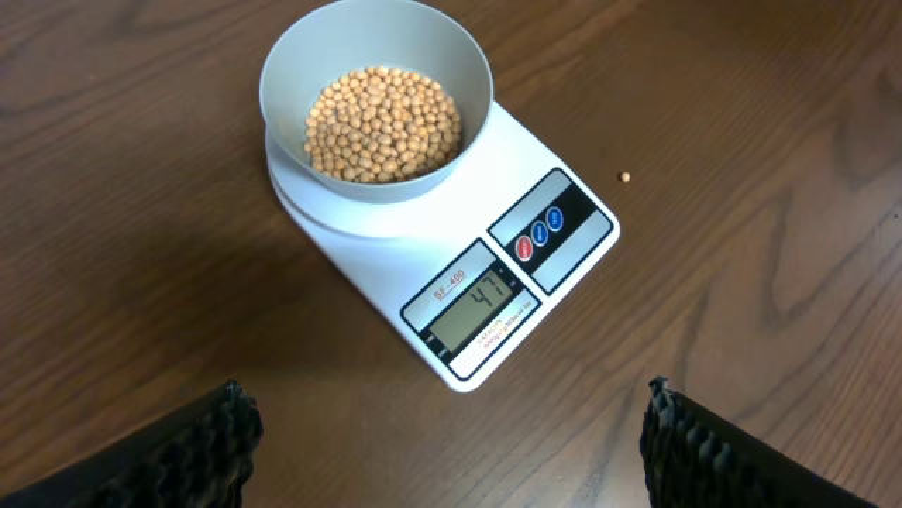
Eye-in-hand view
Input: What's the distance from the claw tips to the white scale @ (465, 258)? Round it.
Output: It measures 0.18 metres.
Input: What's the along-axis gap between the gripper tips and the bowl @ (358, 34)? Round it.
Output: About 0.23 metres, forward only.
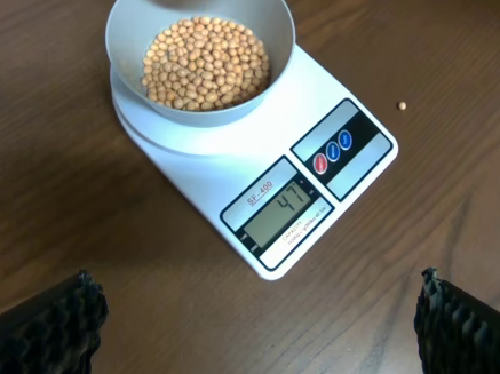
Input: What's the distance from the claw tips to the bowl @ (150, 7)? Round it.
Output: It measures 0.24 metres.
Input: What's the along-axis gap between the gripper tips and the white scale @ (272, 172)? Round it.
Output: About 0.18 metres, forward only.
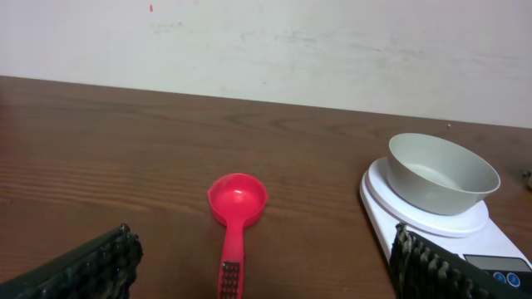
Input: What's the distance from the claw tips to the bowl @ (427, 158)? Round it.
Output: It measures 0.34 metres.
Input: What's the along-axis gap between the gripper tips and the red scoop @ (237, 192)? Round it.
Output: About 0.20 metres, forward only.
